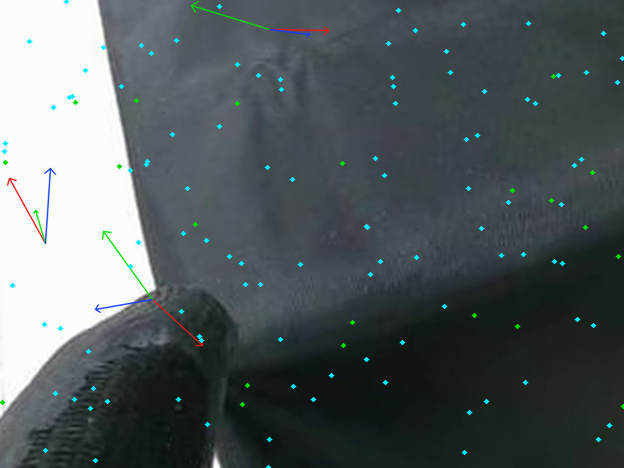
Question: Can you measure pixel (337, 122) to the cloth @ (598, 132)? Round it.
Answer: 6 cm

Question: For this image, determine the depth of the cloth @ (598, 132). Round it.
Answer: 17 cm

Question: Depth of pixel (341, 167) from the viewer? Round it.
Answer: 18 cm

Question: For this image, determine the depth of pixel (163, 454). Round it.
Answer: 8 cm

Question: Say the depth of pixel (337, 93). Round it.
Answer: 19 cm

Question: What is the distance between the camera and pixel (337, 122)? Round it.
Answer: 18 cm

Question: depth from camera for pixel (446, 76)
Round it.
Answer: 19 cm

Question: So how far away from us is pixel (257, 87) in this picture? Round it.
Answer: 20 cm

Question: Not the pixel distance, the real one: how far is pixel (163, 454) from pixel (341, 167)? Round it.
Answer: 10 cm

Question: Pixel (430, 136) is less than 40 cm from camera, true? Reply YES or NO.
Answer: YES

